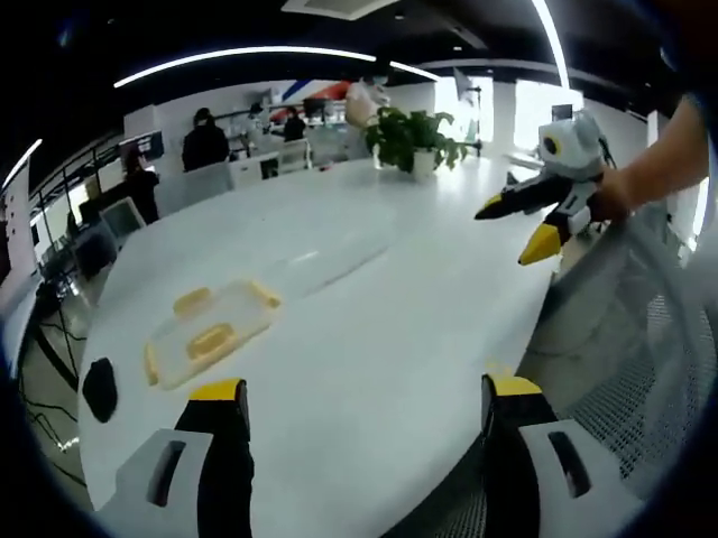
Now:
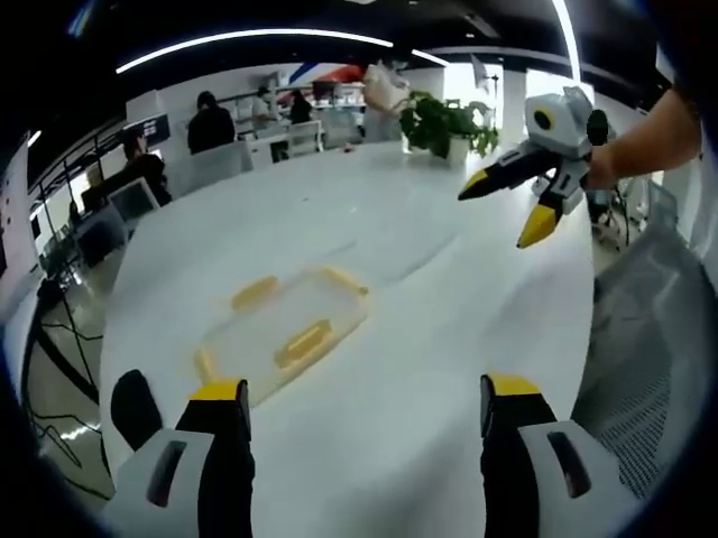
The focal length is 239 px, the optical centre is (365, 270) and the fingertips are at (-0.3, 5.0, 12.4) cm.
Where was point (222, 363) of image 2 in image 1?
[163, 354]
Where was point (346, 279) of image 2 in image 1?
[260, 291]
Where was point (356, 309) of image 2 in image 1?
[261, 318]
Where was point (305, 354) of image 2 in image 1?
[212, 350]
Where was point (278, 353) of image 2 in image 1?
[188, 347]
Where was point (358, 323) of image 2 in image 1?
[261, 329]
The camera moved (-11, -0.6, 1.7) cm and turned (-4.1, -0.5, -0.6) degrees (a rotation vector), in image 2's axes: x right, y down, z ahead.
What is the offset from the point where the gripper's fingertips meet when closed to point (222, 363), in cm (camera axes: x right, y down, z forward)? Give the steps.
Match in image 1: (163, 354)
Lens distortion: too large to triangulate
Depth ≈ 19.8 cm
Right of the camera ≈ -14.5 cm
Down from the camera ≈ 9.4 cm
From the fingertips = (right, down, depth) - fingertips = (-14.5, 9.4, 19.8) - (-0.3, 5.0, 12.4) = (-14.2, 4.4, 7.4) cm
Would the fingertips close on that exact spot? no
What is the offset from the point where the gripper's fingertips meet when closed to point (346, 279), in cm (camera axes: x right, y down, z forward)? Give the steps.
Match in image 1: (260, 291)
Lens distortion: too large to triangulate
Depth ≈ 28.4 cm
Right of the camera = (x - centre x) * depth / focal length = (346 - 365) * 28.4 / 239 = -2.3 cm
Down from the camera = (y - centre y) * depth / focal length = (279 - 270) * 28.4 / 239 = 1.1 cm
From the fingertips = (right, down, depth) - fingertips = (-2.3, 1.1, 28.4) - (-0.3, 5.0, 12.4) = (-2.0, -3.9, 16.0) cm
Would the fingertips close on that exact spot? no
